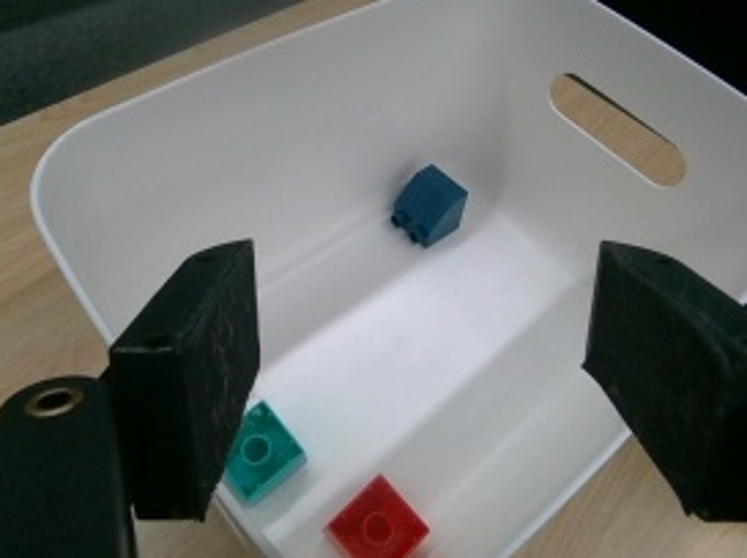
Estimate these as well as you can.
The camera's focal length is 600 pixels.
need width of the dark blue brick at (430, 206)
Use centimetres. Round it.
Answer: 4 cm
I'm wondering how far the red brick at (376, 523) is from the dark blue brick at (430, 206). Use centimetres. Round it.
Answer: 18 cm
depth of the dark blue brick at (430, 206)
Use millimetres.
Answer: 350 mm
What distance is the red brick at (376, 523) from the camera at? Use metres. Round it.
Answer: 0.26 m
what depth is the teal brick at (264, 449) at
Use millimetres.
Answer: 267 mm
